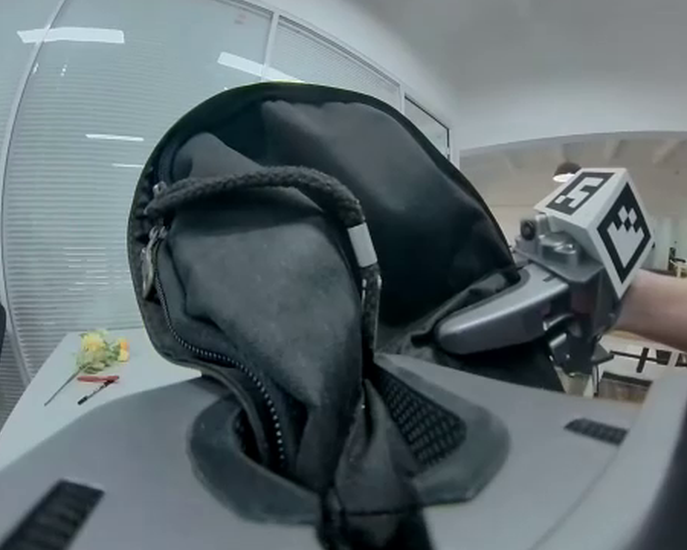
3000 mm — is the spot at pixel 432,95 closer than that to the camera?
yes
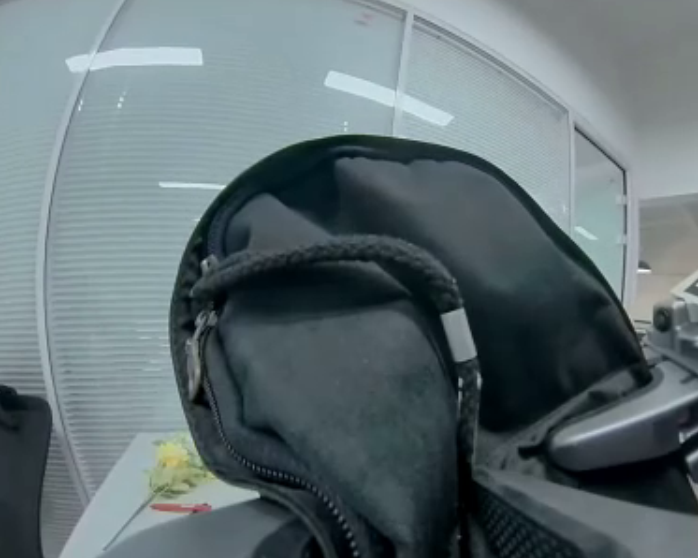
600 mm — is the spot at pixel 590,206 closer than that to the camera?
no
